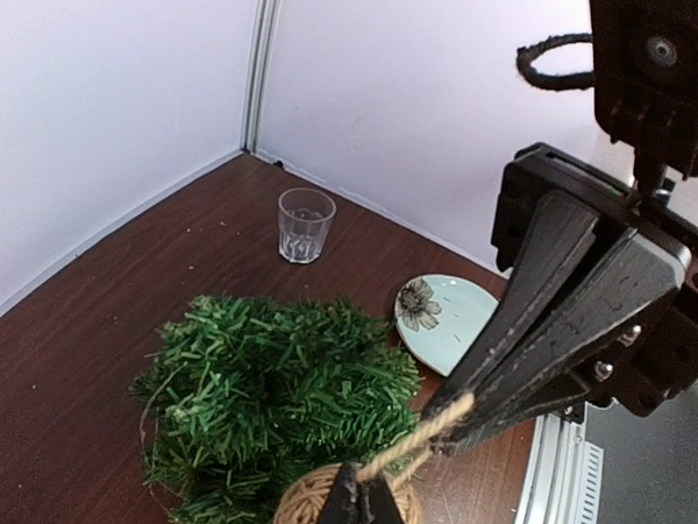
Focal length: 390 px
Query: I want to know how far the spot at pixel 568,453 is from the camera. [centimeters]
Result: Roughly 44.0cm from the viewpoint.
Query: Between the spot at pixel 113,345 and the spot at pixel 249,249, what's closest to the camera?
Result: I'd say the spot at pixel 113,345.
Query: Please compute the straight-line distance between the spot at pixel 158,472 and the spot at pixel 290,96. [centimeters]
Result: Around 74.6cm, point to point.
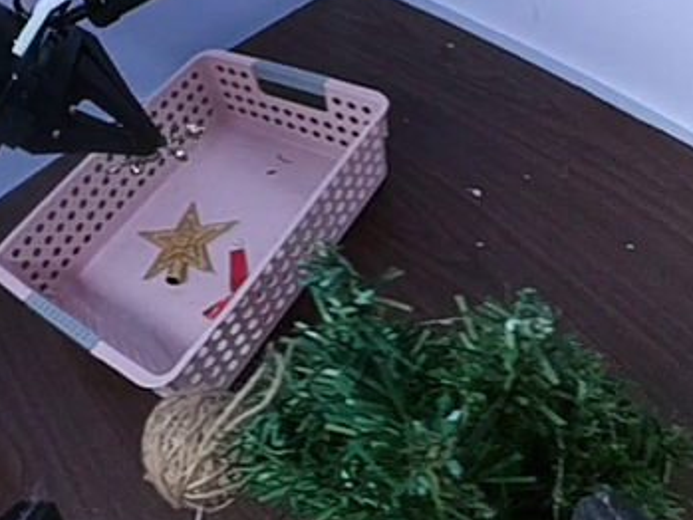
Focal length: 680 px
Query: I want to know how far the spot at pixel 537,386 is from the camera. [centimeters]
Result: Roughly 17.6cm from the viewpoint.
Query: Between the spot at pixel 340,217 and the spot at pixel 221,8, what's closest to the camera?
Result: I'd say the spot at pixel 340,217.
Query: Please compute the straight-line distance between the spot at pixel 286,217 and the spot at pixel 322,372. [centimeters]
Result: Around 39.7cm, point to point.
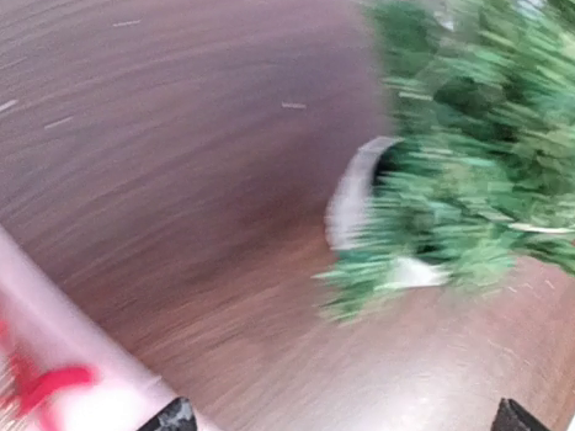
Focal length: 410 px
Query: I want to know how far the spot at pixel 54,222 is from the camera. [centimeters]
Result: Roughly 25.6cm from the viewpoint.
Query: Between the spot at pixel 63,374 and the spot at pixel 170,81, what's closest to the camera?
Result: I'd say the spot at pixel 63,374.
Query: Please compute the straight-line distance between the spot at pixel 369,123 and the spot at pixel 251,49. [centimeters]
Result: Around 13.3cm, point to point.
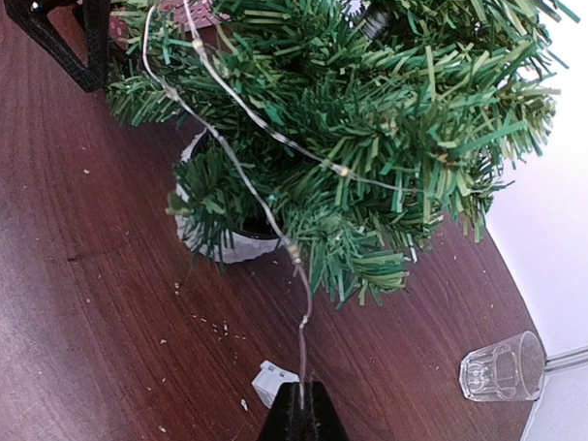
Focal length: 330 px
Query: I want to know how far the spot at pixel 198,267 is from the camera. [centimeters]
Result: Roughly 25.1cm from the viewpoint.
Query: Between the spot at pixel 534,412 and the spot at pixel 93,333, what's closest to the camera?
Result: I'd say the spot at pixel 93,333.
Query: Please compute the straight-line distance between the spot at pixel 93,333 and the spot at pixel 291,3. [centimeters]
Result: Around 22.6cm, point to point.
